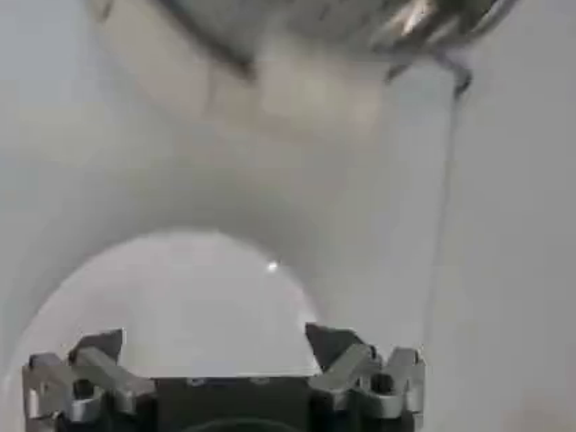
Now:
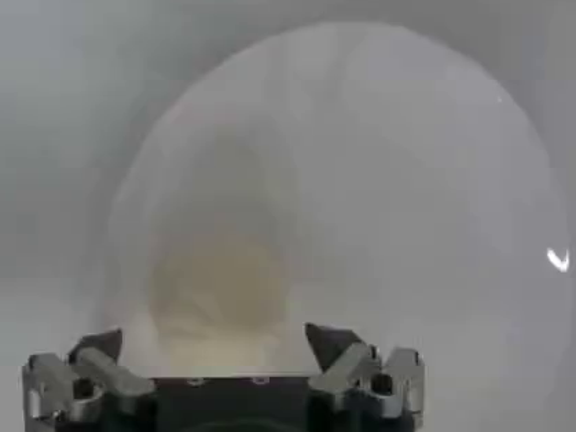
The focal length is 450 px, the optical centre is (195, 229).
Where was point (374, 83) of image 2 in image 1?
[203, 263]
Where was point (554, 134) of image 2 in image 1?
[333, 292]
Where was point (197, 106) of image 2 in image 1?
[83, 277]
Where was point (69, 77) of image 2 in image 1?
[3, 249]
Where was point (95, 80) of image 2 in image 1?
[21, 251]
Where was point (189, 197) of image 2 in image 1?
[74, 330]
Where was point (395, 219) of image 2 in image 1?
[216, 347]
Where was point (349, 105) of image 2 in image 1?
[186, 275]
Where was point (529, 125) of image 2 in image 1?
[303, 294]
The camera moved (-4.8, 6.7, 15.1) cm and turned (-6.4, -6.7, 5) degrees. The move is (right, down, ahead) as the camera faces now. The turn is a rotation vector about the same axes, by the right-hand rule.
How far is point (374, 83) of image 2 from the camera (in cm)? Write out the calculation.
In image 1: (203, 263)
Lens distortion: small
Corrected for the turn = (203, 263) rotated by (6.4, 6.7, -5) degrees = (257, 210)
Shift in y = 210 - 83 = 127 px
Pixels from centre = 210 - 229 = -19 px
Depth = (focal length * move down - pixels from centre * move ahead) / shift = (450 * 6.7 - (-19) * 15.1) / 127 = (3015 - (-286.9)) / 127 = 3301.9 / 127 = 26.0 cm
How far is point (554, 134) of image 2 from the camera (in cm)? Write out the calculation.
In image 1: (333, 292)
Lens distortion: too large to triangulate
Estimated depth ~ 31.4 cm
